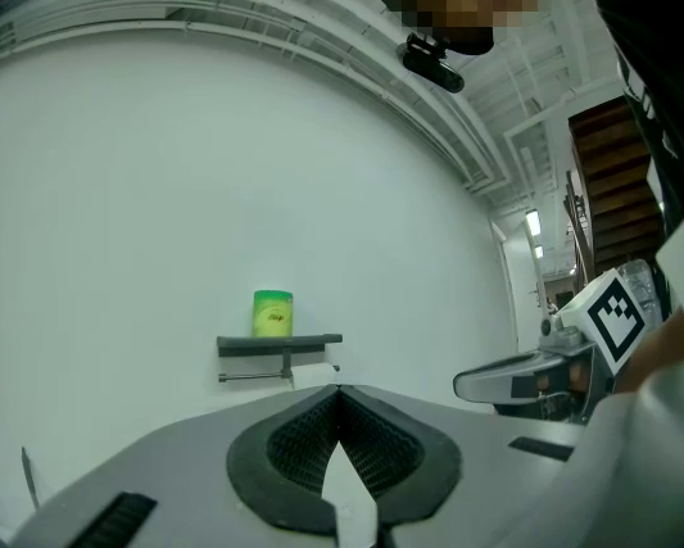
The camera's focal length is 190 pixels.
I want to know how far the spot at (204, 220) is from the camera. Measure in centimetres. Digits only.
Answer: 43.5
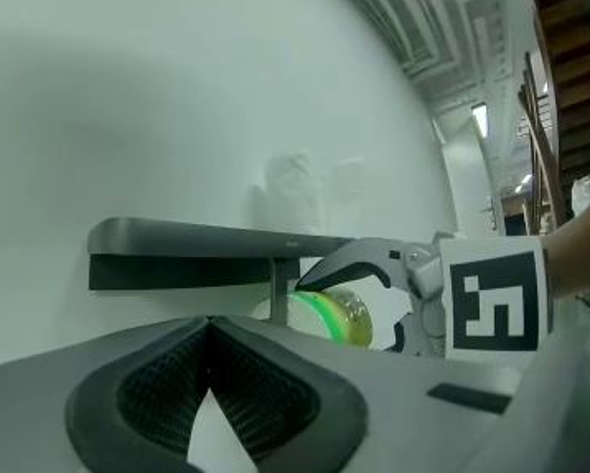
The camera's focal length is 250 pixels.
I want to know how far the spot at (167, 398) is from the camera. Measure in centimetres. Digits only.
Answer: 7.4
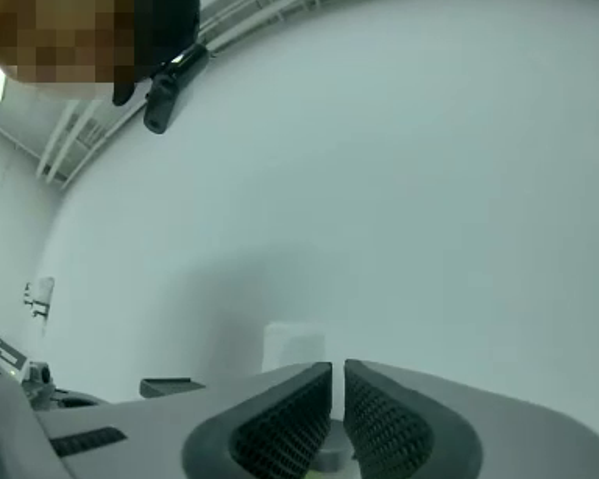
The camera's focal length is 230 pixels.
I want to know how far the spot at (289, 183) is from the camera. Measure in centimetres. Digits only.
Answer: 41.5
